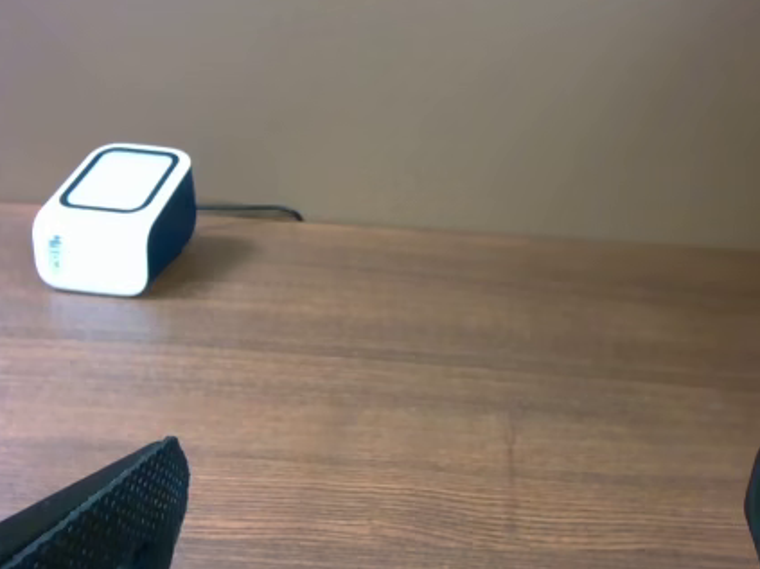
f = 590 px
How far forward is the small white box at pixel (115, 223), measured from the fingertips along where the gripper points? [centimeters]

34.0 centimeters or so.

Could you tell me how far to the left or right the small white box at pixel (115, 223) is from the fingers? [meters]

Roughly 0.271 meters to the left for the small white box at pixel (115, 223).

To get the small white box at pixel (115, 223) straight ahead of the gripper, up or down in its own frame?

To aim directly at the small white box at pixel (115, 223), the end effector must shift, in its own frame, down.

